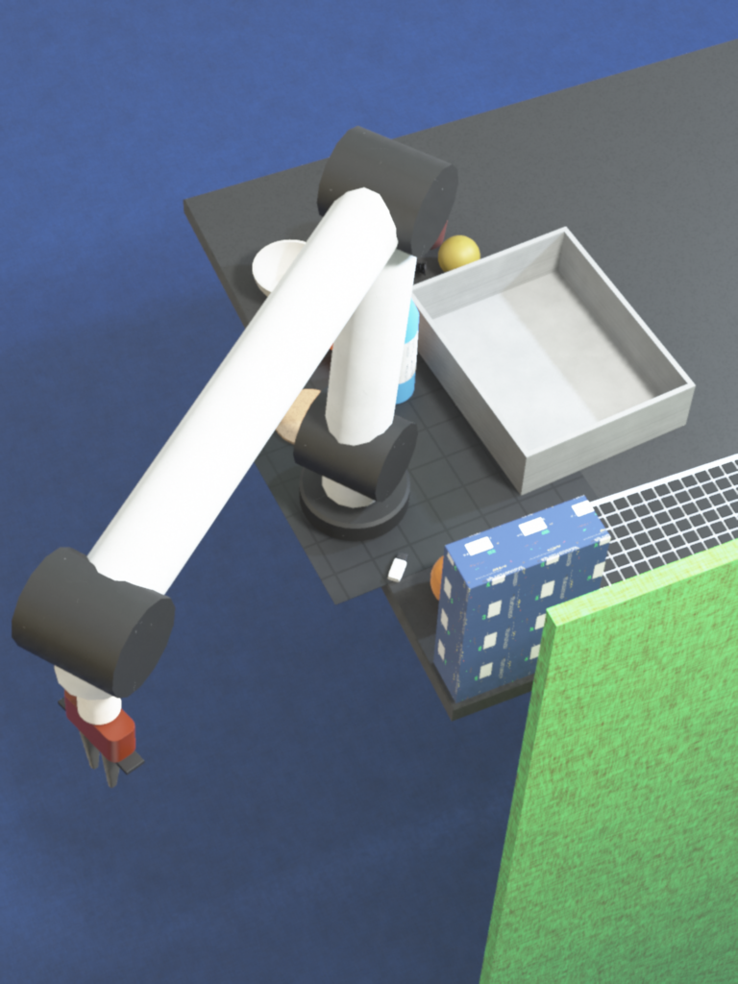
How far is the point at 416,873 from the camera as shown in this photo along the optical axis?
304.8 cm

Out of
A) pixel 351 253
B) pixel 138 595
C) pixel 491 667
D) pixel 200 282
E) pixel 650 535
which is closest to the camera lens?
pixel 138 595

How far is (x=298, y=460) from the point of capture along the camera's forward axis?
225.3 cm

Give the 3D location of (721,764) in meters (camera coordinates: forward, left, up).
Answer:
(2.142, -0.400, -0.309)

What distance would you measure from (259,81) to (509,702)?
1635mm

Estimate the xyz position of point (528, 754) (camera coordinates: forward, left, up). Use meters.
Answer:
(1.917, -0.162, -0.267)

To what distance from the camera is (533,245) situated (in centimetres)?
250.5

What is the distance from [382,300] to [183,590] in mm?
1413

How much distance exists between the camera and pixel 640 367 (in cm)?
246.5

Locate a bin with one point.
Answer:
(548, 359)

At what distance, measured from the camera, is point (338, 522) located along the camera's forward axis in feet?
7.482

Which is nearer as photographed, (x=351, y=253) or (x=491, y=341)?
(x=351, y=253)

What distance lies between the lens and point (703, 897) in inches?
97.91

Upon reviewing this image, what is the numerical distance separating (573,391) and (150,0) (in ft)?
7.343

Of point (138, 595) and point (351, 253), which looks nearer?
point (138, 595)

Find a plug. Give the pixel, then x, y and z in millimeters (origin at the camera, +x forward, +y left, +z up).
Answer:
[398,567], at (2276, -35, -91)

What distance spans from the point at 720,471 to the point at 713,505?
5.3cm

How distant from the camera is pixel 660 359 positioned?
240.6 cm

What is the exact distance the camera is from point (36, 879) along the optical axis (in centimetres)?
302.7
